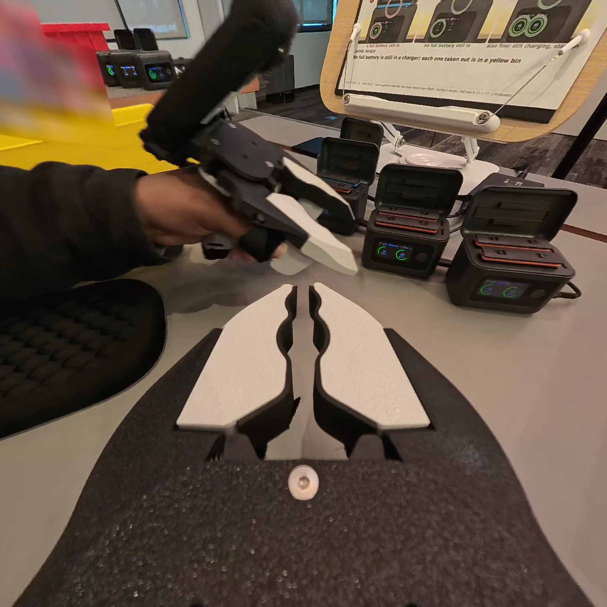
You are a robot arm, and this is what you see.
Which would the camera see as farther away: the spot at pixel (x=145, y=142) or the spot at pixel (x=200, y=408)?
the spot at pixel (x=145, y=142)
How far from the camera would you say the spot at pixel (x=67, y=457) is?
16.4 cm
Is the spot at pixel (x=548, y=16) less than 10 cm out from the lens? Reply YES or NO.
NO
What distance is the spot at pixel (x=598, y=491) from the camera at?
14.5 cm
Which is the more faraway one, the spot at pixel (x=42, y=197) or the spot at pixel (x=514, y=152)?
the spot at pixel (x=514, y=152)
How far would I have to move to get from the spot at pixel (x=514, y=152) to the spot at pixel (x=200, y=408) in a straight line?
340.8 cm
